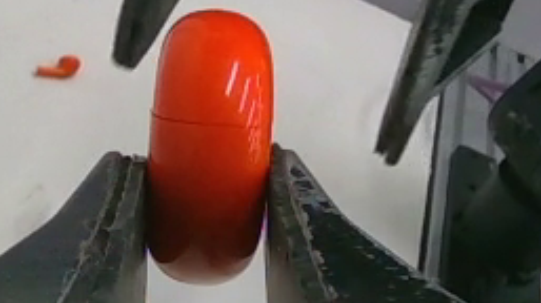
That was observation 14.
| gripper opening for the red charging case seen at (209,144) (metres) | 0.020 |
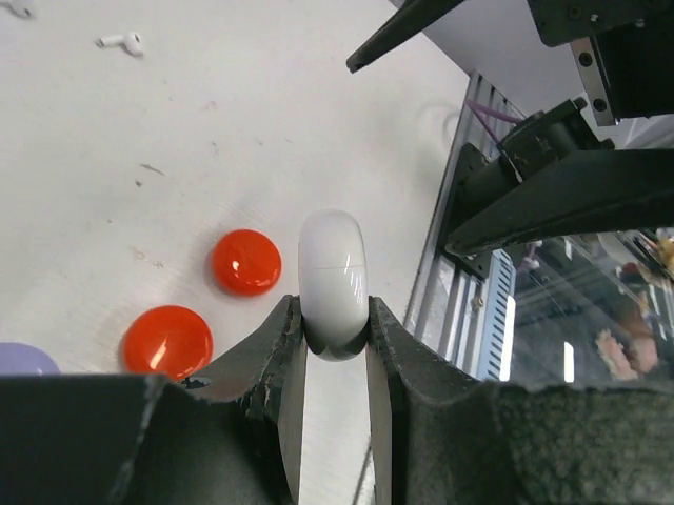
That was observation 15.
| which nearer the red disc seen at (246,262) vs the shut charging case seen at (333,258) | shut charging case |
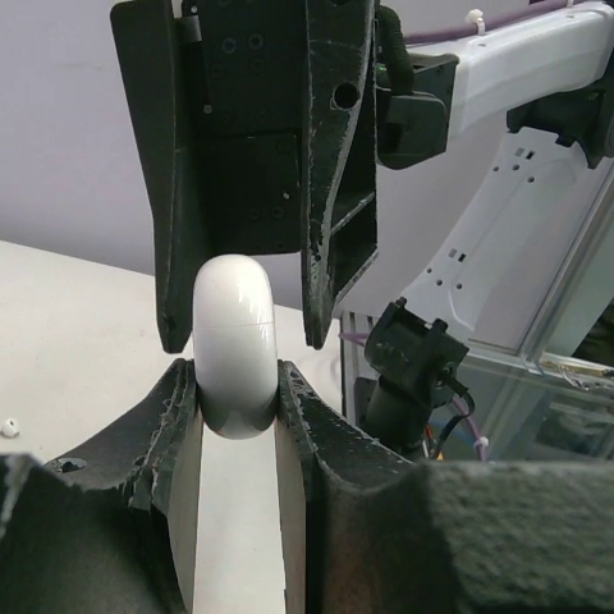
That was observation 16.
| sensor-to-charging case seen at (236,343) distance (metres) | 0.116 |
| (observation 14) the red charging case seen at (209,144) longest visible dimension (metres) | 0.045 |
